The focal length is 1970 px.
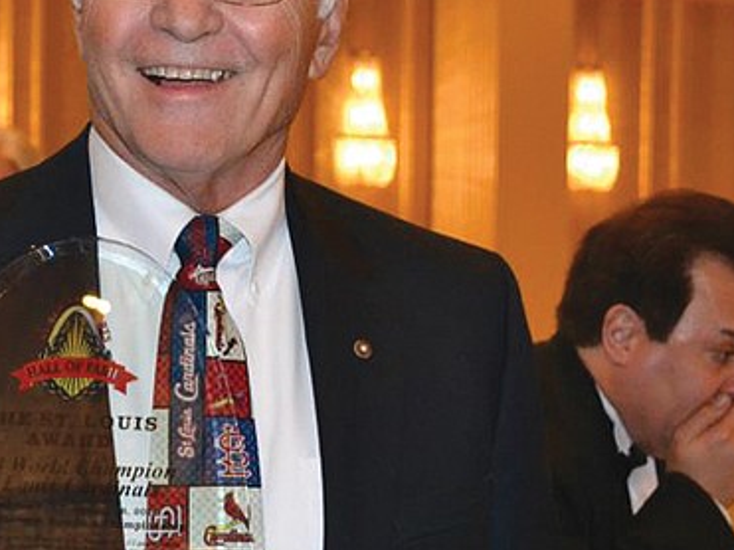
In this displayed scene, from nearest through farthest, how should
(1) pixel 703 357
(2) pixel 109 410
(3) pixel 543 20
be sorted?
(2) pixel 109 410, (1) pixel 703 357, (3) pixel 543 20

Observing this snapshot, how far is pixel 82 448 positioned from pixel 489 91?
31.8 feet

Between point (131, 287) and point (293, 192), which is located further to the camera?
point (293, 192)

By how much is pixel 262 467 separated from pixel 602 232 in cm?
151

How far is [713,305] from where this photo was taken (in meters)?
2.91

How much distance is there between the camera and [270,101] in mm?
1556

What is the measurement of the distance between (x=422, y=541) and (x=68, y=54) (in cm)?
810

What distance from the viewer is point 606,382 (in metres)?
2.83

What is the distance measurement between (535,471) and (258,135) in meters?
0.38

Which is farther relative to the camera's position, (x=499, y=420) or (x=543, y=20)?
(x=543, y=20)

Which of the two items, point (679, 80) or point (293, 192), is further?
point (679, 80)

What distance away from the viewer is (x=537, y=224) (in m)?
10.9

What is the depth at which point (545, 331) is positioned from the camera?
35.4ft

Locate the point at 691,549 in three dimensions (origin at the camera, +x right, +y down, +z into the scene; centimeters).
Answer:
(40, 34, 248)

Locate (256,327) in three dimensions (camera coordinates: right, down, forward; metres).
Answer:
(-0.09, 0.04, 1.60)

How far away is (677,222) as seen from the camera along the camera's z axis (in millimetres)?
2920

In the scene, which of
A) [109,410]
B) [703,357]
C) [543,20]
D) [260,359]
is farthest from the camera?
[543,20]

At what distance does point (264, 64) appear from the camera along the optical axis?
5.06 ft

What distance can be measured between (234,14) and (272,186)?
179 mm

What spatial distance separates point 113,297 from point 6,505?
0.16 m

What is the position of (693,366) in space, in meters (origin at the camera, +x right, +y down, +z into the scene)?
(0.46, 0.13, 2.82)

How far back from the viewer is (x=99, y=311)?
131 cm

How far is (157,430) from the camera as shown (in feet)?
4.30
